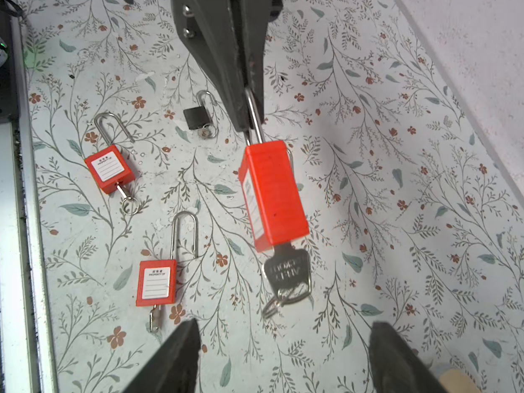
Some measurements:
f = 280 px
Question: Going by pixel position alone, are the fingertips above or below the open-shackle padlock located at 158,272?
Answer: Below

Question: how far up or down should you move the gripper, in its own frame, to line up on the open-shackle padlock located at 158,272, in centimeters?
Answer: Down 14.9cm

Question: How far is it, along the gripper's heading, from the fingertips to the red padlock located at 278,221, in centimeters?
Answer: Approx. 4.4cm

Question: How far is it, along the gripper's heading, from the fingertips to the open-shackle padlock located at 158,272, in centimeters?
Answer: Approx. 18.1cm

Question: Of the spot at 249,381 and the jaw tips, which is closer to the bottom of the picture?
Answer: The spot at 249,381

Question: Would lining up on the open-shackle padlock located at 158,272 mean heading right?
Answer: No

